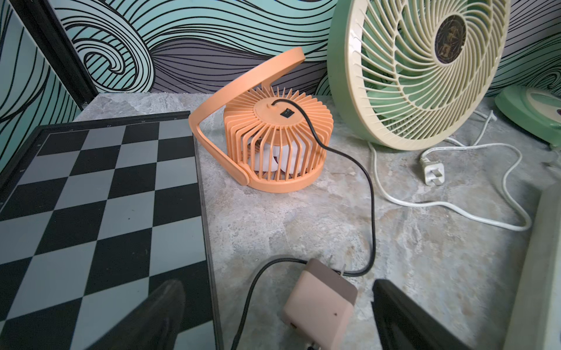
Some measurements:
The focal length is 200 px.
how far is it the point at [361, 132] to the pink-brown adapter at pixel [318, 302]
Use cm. 19.5cm
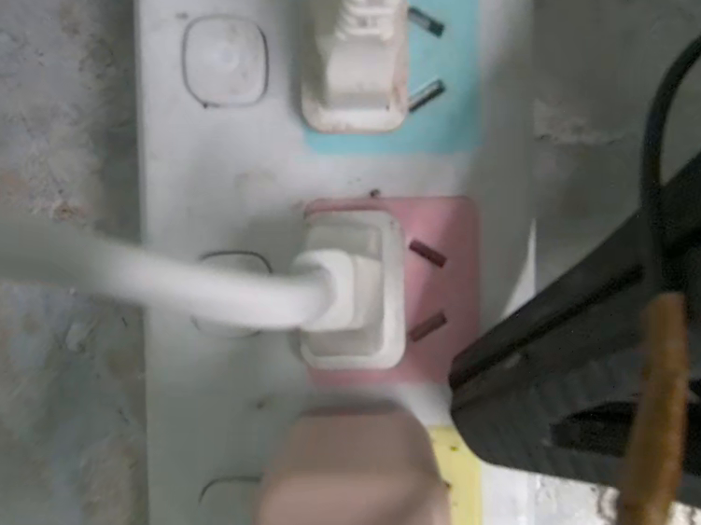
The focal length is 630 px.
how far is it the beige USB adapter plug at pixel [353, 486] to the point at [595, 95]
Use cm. 11.2cm
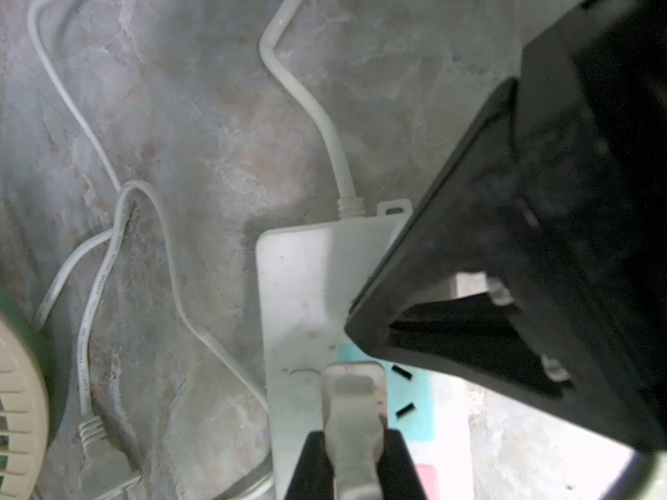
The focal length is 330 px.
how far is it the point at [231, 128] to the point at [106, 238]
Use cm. 9.1cm
